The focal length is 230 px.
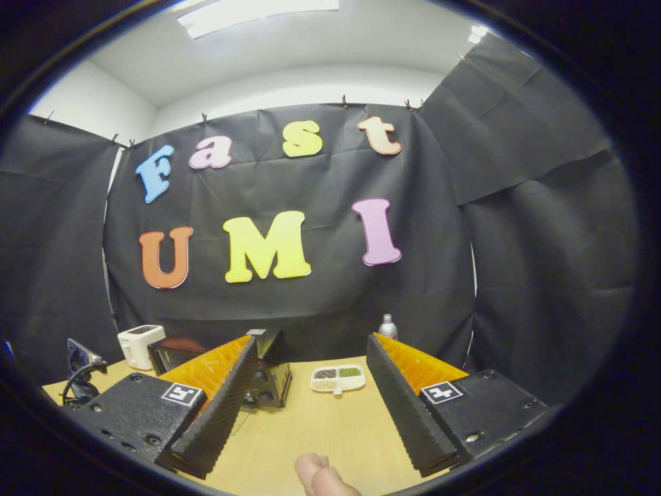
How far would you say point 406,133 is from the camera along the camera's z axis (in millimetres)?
954

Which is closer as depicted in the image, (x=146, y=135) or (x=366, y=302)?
(x=366, y=302)

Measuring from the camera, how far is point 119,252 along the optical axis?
0.76 metres

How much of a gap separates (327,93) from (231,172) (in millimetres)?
864

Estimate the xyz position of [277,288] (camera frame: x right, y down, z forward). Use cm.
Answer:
(-20.2, 18.0, 82.7)

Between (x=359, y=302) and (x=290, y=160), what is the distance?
749 mm

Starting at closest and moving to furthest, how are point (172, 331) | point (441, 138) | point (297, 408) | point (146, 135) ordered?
point (297, 408), point (172, 331), point (441, 138), point (146, 135)

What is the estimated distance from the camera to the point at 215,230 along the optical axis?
845 millimetres

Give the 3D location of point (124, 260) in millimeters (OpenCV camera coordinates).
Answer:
(-1052, 63, 764)

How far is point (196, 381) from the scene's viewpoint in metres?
0.07

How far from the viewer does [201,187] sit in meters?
0.86

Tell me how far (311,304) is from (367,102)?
126.7 centimetres

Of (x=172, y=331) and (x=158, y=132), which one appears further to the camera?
(x=158, y=132)

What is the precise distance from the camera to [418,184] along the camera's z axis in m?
0.92

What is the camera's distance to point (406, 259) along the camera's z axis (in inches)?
34.36

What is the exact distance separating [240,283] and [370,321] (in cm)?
54.4

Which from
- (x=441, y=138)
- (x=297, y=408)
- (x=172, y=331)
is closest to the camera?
(x=297, y=408)

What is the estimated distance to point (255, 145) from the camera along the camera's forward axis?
3.004 ft

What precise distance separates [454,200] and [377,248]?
46.9 cm

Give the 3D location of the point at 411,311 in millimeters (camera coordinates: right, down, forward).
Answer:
(338, 292, 836)

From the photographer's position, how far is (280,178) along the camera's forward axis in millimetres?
901

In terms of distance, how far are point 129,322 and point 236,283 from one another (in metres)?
0.74

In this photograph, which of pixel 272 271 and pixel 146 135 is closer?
pixel 272 271
